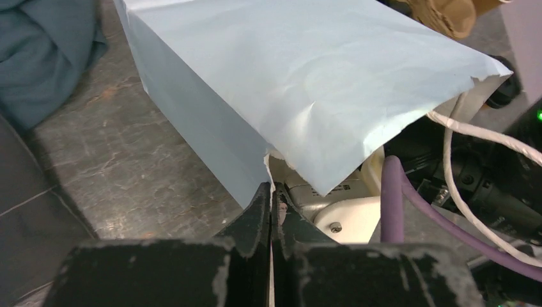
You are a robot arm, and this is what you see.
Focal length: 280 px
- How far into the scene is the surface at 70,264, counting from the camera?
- Depth: 1.3 in.
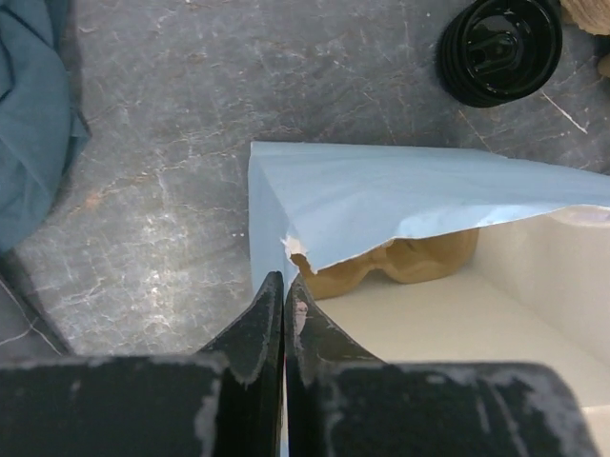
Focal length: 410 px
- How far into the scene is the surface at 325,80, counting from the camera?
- Depth: 14.7 in.
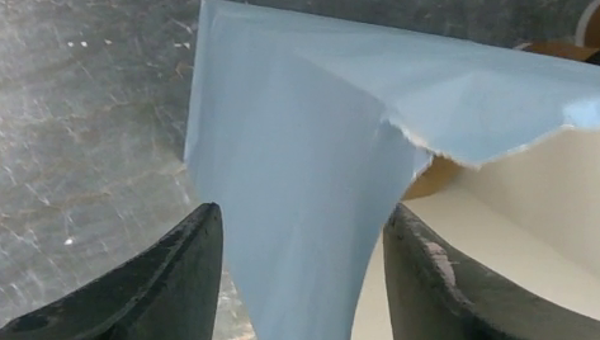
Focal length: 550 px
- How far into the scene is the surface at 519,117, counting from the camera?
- Depth: 5.0 in.
